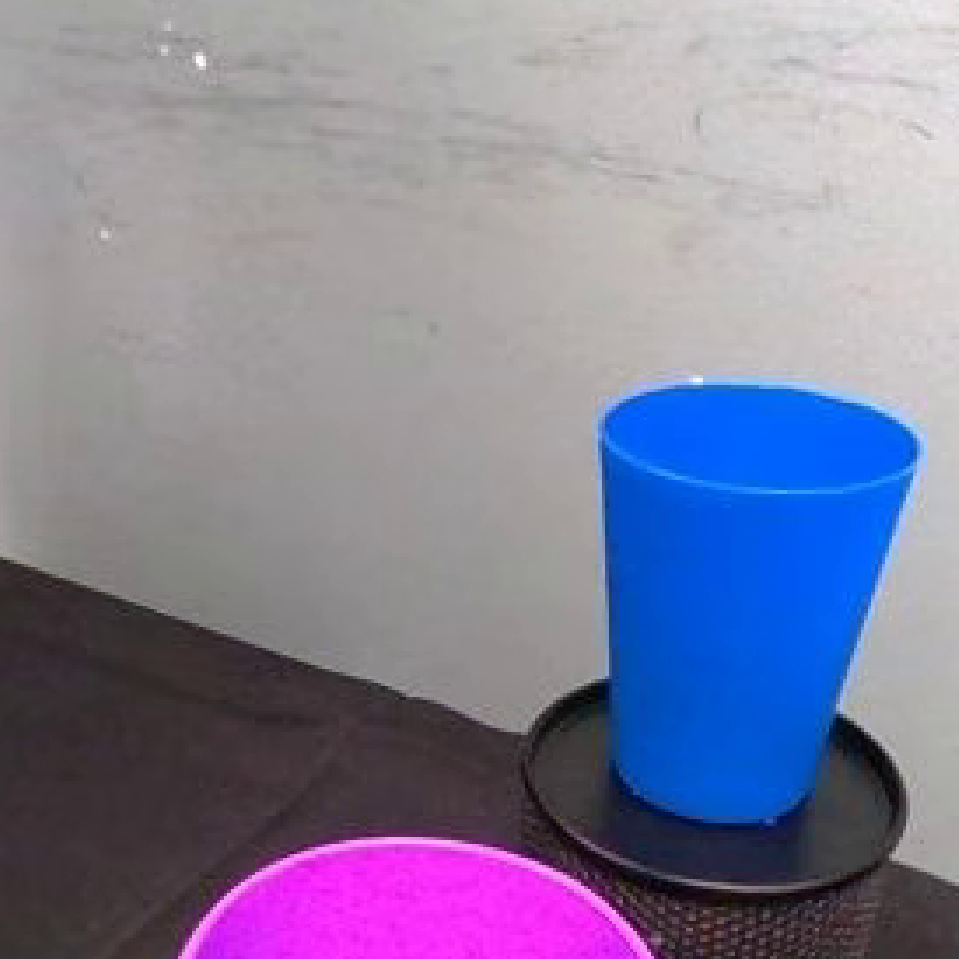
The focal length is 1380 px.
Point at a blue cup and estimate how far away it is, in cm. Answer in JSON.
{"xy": [750, 495], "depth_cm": 25.3}
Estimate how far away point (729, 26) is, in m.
0.641
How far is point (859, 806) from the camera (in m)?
0.302
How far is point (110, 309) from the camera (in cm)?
93.2
